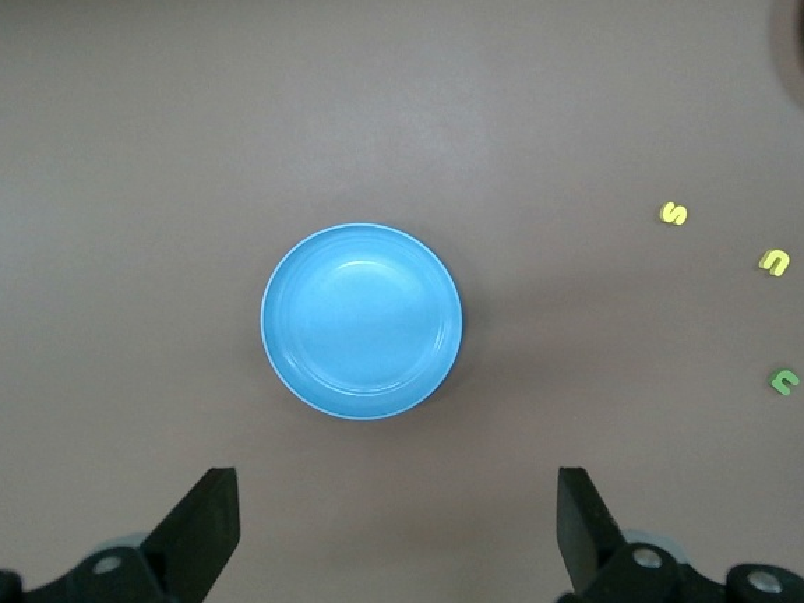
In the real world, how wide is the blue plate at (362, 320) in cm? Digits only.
19.9

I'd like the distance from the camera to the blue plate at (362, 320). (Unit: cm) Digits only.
54.9

